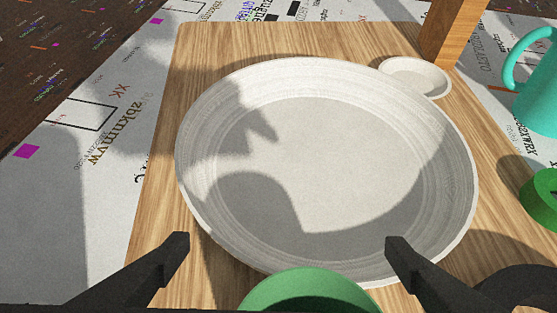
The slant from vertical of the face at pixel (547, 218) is 0°.
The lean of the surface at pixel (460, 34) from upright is 0°.
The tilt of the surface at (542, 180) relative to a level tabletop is 0°.
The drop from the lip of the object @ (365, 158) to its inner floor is 0.030 meters.
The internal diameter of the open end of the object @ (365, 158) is 0.231 meters.
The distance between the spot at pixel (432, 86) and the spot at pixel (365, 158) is 0.147 meters.
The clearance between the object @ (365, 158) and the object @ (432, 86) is 0.014 meters.
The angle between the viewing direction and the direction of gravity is 40°.
